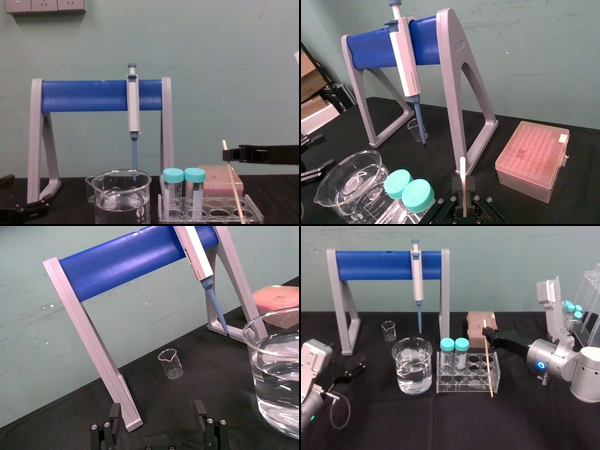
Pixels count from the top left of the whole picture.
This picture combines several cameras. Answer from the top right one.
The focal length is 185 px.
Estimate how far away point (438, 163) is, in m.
0.399
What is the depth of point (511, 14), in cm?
57.1
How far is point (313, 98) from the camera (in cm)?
157.2
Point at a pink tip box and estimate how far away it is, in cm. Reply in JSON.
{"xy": [534, 159], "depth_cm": 28.0}
